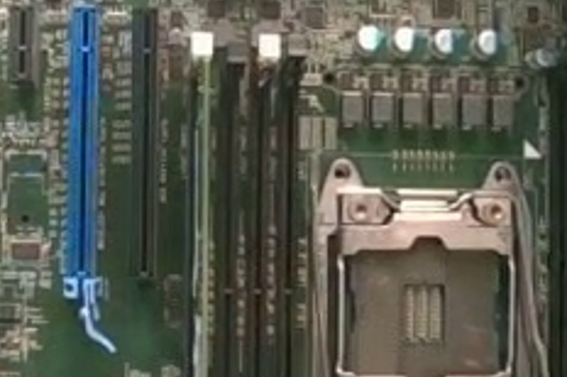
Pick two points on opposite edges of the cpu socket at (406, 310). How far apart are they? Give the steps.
Physical span ≈ 7.7 cm
Opposite edges: (314, 312), (534, 309)
Apparent span = √((534 − 314)² + (312 − 309)²) = 220 px
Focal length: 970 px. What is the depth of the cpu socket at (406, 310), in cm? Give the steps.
Distance = focal length × physical span ÷ apparent span = 970 × 7.7 ÷ 220 = 34.0 cm
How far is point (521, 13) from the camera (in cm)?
34.0
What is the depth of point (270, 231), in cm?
33.1
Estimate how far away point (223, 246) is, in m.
0.330
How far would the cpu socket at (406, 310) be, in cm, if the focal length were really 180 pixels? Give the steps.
Distance = focal length × physical span ÷ apparent span = 180 × 7.7 ÷ 220 = 6.3 cm
